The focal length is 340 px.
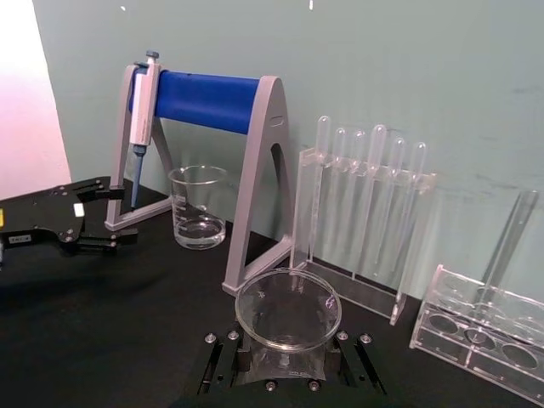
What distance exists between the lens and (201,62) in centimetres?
56.7

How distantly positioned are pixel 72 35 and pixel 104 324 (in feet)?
2.369

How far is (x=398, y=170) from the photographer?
373 mm

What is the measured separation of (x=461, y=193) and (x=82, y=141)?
0.934 metres

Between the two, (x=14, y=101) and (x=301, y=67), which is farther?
(x=14, y=101)

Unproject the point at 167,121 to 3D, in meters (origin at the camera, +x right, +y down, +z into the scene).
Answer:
(-0.205, -0.168, 0.671)

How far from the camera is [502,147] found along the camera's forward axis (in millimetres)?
347

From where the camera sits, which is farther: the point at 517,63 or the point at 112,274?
the point at 112,274

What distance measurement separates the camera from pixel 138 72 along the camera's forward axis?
0.480 meters

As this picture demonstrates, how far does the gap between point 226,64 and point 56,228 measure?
0.351 meters

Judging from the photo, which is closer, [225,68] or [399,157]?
[399,157]

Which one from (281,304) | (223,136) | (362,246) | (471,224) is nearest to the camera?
(281,304)

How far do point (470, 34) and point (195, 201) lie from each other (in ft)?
1.314

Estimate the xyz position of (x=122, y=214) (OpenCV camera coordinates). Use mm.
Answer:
(-270, 19, 612)

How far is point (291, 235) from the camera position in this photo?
0.541 m

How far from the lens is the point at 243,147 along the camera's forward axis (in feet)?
1.884

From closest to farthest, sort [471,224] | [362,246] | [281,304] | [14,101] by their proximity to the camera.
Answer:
[281,304] < [471,224] < [362,246] < [14,101]

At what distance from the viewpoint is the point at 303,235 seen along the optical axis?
484 mm

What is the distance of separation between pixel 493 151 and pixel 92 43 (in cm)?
80.9

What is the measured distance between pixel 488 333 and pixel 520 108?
0.822 feet

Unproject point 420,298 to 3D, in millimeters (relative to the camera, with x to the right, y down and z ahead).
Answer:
(205, 129, 453)

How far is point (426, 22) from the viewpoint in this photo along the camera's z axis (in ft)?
1.161

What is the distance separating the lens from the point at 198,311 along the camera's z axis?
0.414m
